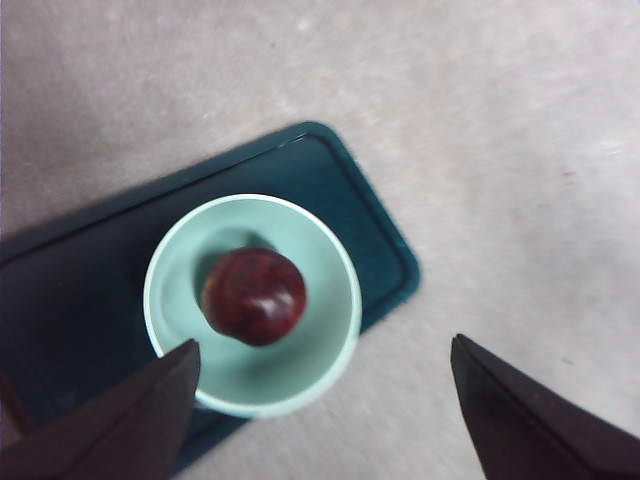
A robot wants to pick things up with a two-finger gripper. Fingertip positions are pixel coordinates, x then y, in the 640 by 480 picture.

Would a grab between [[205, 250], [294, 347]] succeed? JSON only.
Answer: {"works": true}

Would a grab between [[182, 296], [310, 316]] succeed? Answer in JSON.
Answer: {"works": true}

